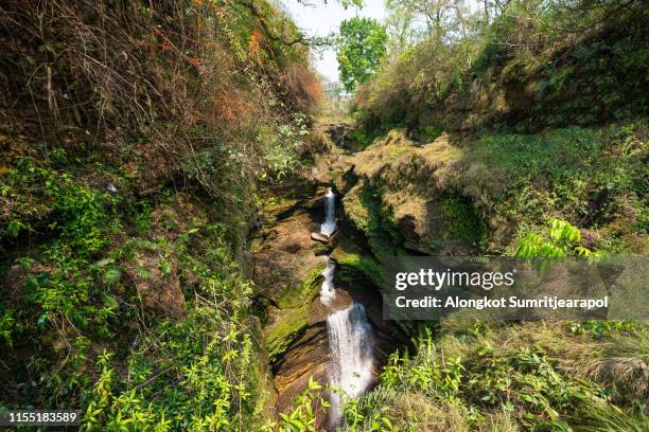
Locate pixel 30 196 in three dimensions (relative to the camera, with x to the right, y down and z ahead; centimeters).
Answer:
(-289, -19, 245)

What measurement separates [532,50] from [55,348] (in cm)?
1033

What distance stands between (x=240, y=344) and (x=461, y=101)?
31.1 ft

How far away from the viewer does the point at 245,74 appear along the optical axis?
5051mm

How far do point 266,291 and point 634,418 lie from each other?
700 cm

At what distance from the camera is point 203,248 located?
4.13 meters

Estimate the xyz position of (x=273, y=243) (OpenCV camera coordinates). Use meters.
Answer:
(-2.11, 1.11, 10.20)

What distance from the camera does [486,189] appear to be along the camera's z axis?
17.6 ft

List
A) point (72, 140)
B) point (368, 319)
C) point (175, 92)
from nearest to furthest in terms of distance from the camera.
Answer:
point (72, 140), point (175, 92), point (368, 319)

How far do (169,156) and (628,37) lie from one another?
8.56 meters

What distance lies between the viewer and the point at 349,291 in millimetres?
9383

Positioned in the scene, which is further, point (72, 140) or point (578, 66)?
point (578, 66)

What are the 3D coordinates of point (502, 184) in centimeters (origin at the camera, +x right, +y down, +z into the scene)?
(368, -65, 517)

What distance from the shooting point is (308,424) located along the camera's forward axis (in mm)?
1602

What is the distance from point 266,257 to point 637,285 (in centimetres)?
816

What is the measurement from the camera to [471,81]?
836 cm

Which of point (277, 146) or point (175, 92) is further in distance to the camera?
point (277, 146)

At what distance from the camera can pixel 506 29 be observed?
711cm

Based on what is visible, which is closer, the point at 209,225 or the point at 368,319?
the point at 209,225

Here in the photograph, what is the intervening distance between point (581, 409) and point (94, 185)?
17.4 feet

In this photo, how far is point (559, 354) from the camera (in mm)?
2625

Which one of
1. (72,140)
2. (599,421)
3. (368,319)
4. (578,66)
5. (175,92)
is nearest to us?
(599,421)

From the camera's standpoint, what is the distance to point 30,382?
2096 millimetres
